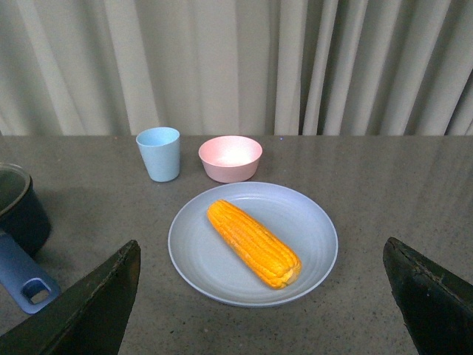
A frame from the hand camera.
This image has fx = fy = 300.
What about the corn at (267, 255), within 10 centimeters of the jaw tips? No.
How far in front of the tool tip does the plate at (202, 258) sit along the tool axis, ignoring sideways offset? No need to be exact. 21 centimeters.
Work out how much the end effector should move sideways and vertically to point at the plate at (202, 258). No need to be exact. Left by 5 centimeters; down by 21 centimeters.
